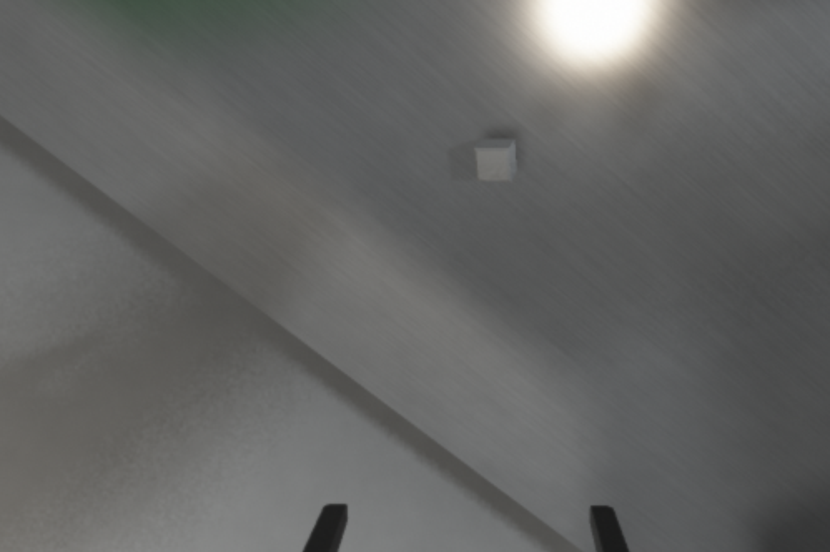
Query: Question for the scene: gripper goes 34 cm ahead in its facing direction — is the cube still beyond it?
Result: No
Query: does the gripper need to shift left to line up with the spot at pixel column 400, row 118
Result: Yes
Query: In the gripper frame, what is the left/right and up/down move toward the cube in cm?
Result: Right: 1.0 cm, up: 8.4 cm
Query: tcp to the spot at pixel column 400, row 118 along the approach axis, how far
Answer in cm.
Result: About 18.4 cm
